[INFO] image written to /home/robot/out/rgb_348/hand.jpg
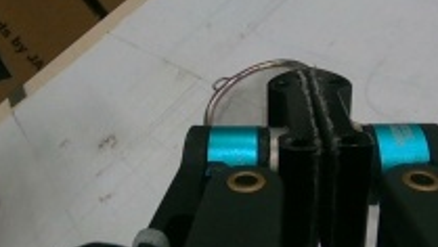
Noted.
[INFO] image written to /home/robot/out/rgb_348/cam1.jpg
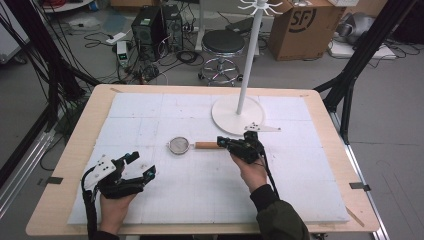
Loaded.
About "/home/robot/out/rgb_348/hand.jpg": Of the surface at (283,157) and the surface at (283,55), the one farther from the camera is the surface at (283,55).
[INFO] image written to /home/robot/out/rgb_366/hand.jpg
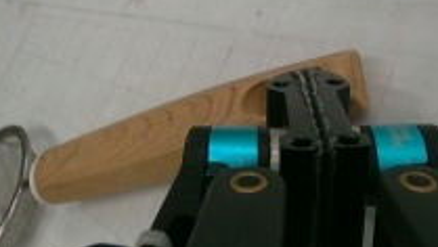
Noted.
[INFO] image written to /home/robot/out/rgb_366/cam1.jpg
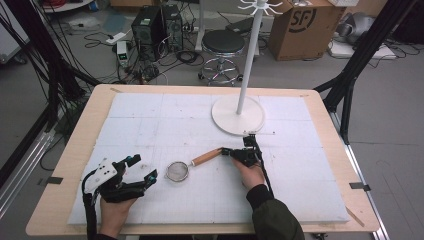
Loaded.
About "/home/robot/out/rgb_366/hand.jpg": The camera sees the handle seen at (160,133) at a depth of 0.12 m.
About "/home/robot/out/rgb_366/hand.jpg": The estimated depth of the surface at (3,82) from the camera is 0.28 m.
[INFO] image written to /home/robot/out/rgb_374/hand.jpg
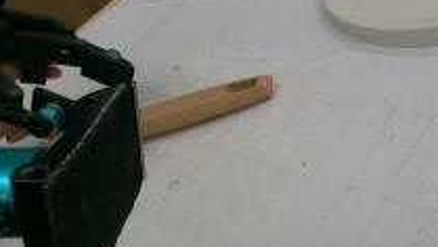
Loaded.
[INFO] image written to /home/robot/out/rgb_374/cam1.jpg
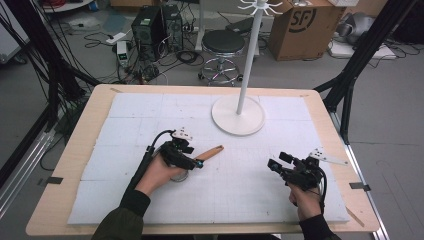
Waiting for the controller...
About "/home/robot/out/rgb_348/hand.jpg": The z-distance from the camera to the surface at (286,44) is 0.31 m.
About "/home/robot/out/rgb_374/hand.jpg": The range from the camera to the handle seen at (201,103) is 0.29 m.
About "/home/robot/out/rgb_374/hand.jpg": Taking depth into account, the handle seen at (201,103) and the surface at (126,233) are 0.09 m apart.
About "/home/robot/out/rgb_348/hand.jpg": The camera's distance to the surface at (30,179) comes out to 0.36 m.
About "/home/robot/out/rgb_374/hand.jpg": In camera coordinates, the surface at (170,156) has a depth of 0.30 m.
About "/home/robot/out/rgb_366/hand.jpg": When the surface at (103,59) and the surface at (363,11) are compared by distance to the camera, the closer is the surface at (363,11).
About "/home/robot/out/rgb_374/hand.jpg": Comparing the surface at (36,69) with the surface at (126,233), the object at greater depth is the surface at (36,69).
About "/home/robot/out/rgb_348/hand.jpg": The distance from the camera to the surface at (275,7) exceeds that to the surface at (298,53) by 0.06 m.
